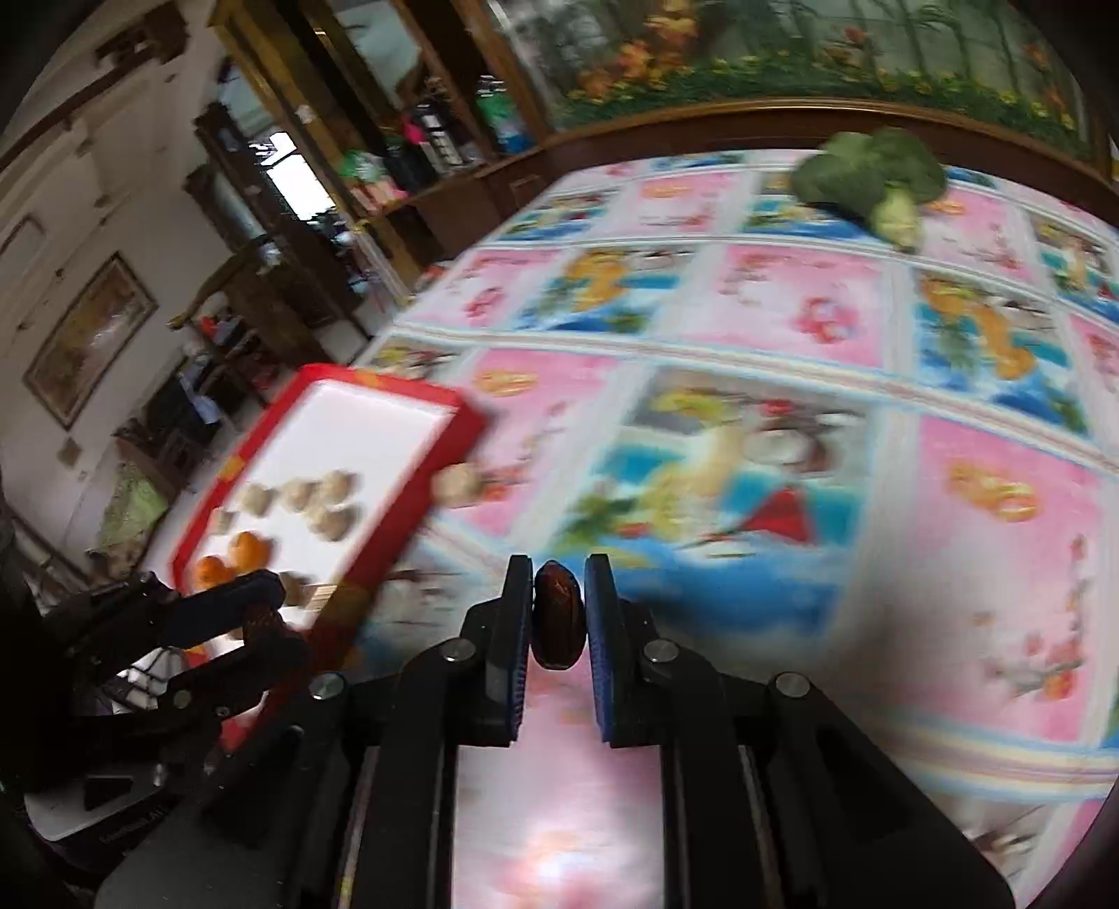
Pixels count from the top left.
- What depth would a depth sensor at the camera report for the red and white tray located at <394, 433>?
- Approx. 28.8cm
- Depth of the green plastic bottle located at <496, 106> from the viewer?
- Approx. 104.2cm
